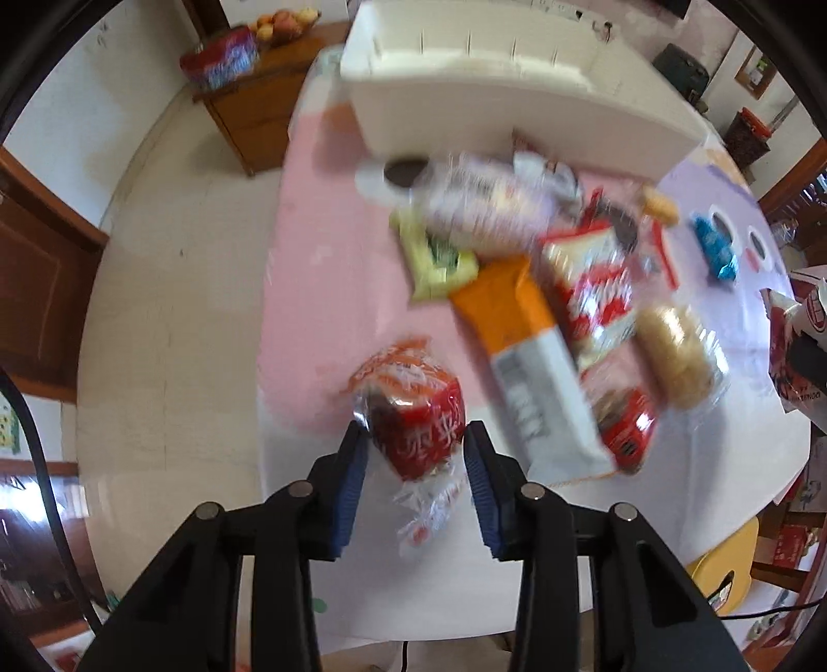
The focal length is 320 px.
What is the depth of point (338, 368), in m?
0.19
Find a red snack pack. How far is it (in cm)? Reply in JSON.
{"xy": [409, 400], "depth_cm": 11.0}
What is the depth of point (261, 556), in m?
0.05
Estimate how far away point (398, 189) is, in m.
0.22
